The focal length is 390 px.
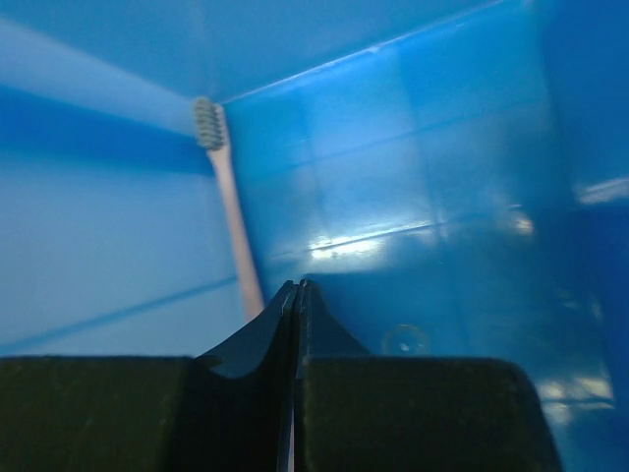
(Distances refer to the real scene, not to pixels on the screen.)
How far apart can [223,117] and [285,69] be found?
0.106ft

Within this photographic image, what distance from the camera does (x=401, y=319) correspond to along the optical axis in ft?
0.461

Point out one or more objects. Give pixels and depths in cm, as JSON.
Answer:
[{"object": "leaning toothbrush", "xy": [231, 210], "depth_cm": 15.5}]

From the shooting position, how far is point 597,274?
0.382 feet

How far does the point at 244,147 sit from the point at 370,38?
2.45 inches

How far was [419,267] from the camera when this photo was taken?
0.451 ft

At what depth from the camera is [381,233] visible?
0.461 feet

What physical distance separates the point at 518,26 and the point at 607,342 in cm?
10.2

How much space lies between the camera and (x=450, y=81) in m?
0.129

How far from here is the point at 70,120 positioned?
10.9cm

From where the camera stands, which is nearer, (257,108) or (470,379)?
(470,379)

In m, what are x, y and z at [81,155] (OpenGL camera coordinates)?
(-0.069, 0.025, -0.110)

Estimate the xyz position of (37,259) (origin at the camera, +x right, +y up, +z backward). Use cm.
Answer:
(-7.0, -0.4, -9.5)

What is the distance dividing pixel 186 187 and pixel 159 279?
0.125 ft

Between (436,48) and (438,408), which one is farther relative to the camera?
(436,48)

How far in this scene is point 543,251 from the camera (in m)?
0.123

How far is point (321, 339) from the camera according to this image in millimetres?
88

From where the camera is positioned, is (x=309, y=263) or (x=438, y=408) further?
(x=309, y=263)
